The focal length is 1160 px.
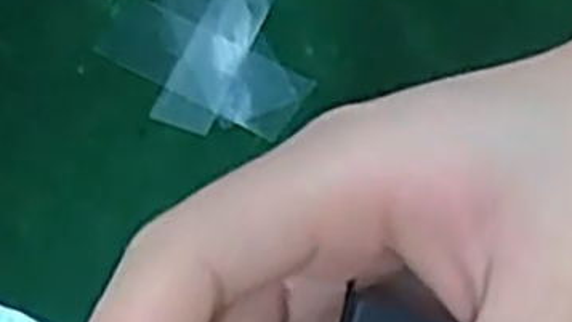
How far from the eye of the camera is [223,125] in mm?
291

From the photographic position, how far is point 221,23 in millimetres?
308

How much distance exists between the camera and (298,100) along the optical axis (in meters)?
0.30

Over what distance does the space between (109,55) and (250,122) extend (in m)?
0.04

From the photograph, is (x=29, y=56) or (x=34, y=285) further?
(x=29, y=56)

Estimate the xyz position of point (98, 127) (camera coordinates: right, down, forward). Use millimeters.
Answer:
(-47, -8, 291)

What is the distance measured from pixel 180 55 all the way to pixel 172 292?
0.14m

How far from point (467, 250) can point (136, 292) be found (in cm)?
5.5

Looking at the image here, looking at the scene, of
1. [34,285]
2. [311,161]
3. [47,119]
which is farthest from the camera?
[47,119]

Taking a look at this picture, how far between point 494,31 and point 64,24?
11.4cm

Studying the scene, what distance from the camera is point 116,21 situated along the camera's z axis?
0.31 meters

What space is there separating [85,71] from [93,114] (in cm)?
1.4

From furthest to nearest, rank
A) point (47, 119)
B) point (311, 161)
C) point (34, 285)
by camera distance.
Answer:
1. point (47, 119)
2. point (34, 285)
3. point (311, 161)

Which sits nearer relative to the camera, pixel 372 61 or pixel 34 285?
pixel 34 285

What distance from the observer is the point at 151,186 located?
0.918 feet

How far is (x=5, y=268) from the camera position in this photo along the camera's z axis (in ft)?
0.88

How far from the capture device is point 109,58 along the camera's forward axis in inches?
11.88

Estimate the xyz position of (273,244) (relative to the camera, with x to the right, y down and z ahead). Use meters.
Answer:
(-0.002, 0.013, 0.175)

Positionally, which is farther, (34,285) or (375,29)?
(375,29)

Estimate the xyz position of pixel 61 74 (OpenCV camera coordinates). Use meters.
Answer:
(-0.058, -0.022, 0.301)

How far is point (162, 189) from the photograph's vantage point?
0.917 ft

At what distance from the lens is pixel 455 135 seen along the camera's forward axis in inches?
7.41

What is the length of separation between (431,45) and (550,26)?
1.29 inches
